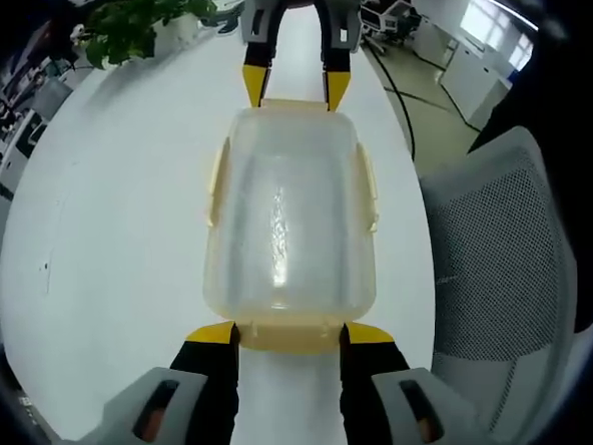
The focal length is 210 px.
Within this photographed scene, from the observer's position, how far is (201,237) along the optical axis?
203 mm

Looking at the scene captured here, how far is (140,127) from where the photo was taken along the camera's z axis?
0.262 metres

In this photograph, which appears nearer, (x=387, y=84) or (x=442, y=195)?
(x=442, y=195)

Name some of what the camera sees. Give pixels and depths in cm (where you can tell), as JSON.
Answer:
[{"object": "grey mesh office chair", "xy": [505, 244]}, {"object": "end latch", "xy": [289, 340], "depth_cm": 10.2}, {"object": "white table", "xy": [114, 234]}, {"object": "potted plant", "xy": [135, 23]}, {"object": "clear plastic container", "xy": [287, 218]}]

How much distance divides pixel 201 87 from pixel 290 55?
0.202m

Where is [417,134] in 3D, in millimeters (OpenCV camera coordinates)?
(969, -710, 1409)

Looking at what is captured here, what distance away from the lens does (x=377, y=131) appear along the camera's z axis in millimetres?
276

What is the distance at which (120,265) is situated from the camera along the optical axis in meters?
0.184

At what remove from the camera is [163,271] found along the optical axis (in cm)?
18.7

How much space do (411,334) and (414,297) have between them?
0.041 m

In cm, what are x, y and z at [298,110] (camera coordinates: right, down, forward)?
(0.1, -10.2, 17.6)

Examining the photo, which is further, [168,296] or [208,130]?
[208,130]

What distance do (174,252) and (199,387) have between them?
0.586 ft

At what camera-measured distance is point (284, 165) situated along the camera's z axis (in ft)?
0.649

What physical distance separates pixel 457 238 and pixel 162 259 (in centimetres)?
34.7

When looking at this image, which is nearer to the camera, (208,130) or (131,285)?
(131,285)

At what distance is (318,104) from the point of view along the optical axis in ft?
0.572

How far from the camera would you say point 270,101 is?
0.559 feet
